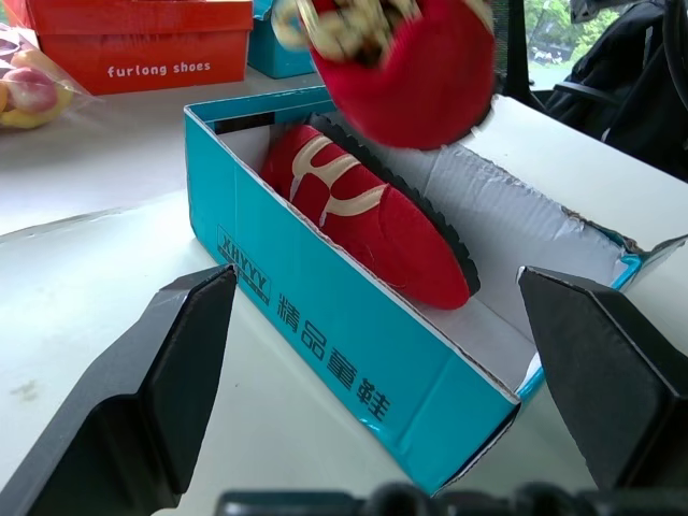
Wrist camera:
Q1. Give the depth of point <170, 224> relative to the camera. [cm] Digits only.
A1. 29.5

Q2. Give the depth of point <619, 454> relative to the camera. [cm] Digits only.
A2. 6.8

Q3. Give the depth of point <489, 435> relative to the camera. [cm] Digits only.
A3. 14.9

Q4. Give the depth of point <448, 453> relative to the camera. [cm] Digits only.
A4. 16.8

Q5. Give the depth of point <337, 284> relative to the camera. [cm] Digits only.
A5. 18.3

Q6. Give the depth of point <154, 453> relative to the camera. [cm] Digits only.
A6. 6.5

